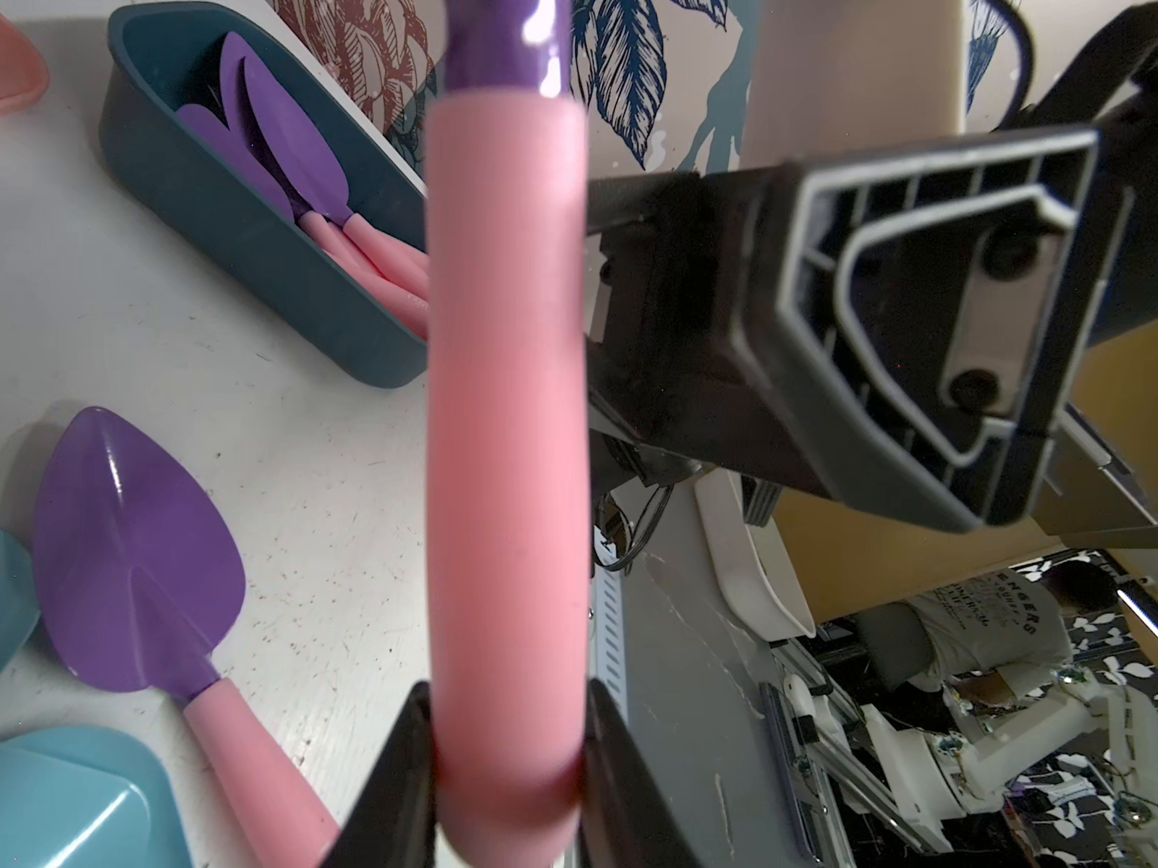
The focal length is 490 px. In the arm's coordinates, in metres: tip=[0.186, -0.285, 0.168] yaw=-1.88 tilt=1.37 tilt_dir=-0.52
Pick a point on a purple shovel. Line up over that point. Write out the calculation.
Purple shovel: at (134, 552)
Going straight down, the gripper lands at: (194, 825)
Error right in the image: about -0.060 m
Error up in the image: about 0.071 m
Image right, in the arm's axes = (cos(yaw), sin(yaw)) = (cos(-1.88), sin(-1.88)) = (-0.304, -0.953)
Image up, in the arm's axes = (-sin(yaw), cos(yaw)) = (0.953, -0.304)
Move = error right * image right + error up * image up = -0.060 * (-0.304, -0.953) + 0.071 * (0.953, -0.304) = (0.086, 0.036) m
Goal = tip + move = (0.186, -0.285) + (0.086, 0.036) = (0.272, -0.249) m
Length of the move = sqrt(0.086^2 + 0.036^2) = 0.093 m
Lined up already (within 0.02 m)? 0.093 >= 0.02, so no
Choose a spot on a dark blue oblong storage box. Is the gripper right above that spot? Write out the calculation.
Dark blue oblong storage box: at (163, 37)
Going straight down, the gripper lands at: (194, 825)
Error right in the image: about -0.182 m
Error up in the image: about 0.309 m
Image right, in the arm's axes = (cos(yaw), sin(yaw)) = (cos(-1.88), sin(-1.88)) = (-0.304, -0.953)
Image up, in the arm's axes = (-sin(yaw), cos(yaw)) = (0.953, -0.304)
Move = error right * image right + error up * image up = -0.182 * (-0.304, -0.953) + 0.309 * (0.953, -0.304) = (0.350, 0.080) m
Goal = tip + move = (0.186, -0.285) + (0.350, 0.080) = (0.536, -0.205) m
Length of the move = sqrt(0.350^2 + 0.080^2) = 0.359 m
Lined up (within 0.02 m)? 0.359 >= 0.02, so no
